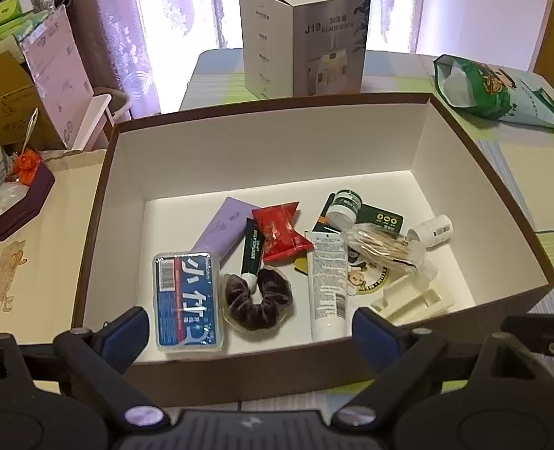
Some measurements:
### Is the humidifier carton at [303, 43] less than 1000 mm from the camera?
yes

### Is it the purple tube at [227, 225] or the blue floss case at [186, 301] that's closer to the camera?
blue floss case

### At what distance from the camera does the white tube at [327, 289] appear (millimeters)? Digits only.
317

### Depth to the red packet at [281, 233], please. In millimeters, please. Digits only.
353

### How far into the scene is the green snack bag at [497, 97], counting from the camera (millimeters)? Digits only.
477

### I'm wondering how far the spot at pixel [21, 363] is from the white tube at [327, 289]. In millimeters, please. Digits only.
272

### Are the camera and the spot at pixel [86, 376] separated by more than 94 mm?
no

